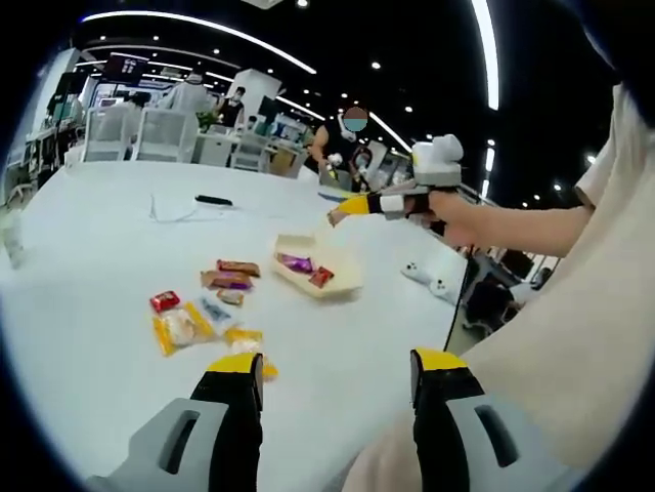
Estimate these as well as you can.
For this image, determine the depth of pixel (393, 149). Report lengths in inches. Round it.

roughly 188 inches

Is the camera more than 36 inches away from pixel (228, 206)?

no

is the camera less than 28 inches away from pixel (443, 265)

no

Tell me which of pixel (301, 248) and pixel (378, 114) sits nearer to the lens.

pixel (301, 248)

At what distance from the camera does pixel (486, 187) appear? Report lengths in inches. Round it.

roughly 168 inches

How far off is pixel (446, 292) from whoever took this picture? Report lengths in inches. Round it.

roughly 25 inches

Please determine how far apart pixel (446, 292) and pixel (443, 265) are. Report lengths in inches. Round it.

roughly 17 inches

